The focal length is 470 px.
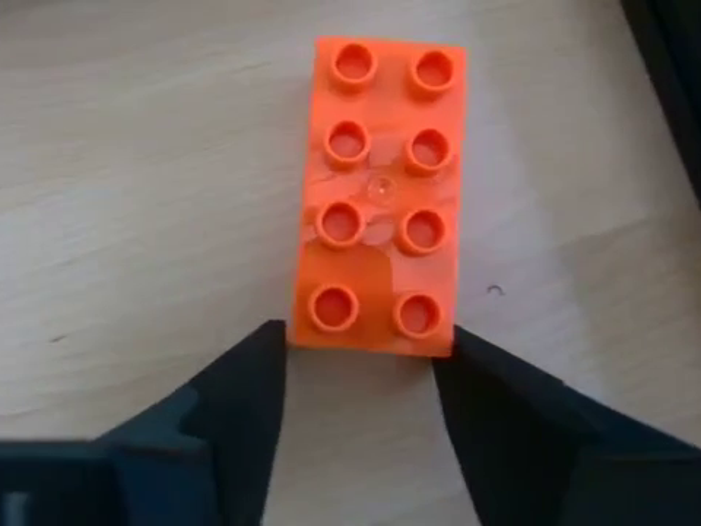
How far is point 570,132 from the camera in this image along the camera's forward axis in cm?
12.1

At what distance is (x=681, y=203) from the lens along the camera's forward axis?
0.398 feet

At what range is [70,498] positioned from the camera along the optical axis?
1.32 inches

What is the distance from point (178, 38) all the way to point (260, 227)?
0.171 feet

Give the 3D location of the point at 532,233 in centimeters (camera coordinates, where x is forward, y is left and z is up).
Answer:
(11.8, -4.4, 0.7)

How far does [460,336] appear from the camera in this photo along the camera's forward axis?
0.095 meters

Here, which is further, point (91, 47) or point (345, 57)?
point (91, 47)

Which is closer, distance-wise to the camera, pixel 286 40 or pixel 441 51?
pixel 441 51

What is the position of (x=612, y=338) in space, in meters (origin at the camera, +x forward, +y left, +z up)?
(0.117, -0.062, -0.018)

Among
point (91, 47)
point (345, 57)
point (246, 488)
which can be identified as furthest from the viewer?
point (91, 47)

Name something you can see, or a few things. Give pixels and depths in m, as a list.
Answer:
- orange-red block [380,193]: 0.088 m

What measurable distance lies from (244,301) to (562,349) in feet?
0.250

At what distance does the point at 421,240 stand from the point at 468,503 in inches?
2.54

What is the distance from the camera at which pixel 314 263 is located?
0.086 metres

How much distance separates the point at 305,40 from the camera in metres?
0.117

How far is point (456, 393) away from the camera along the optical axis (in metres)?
0.092

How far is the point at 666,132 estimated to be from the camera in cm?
12.3
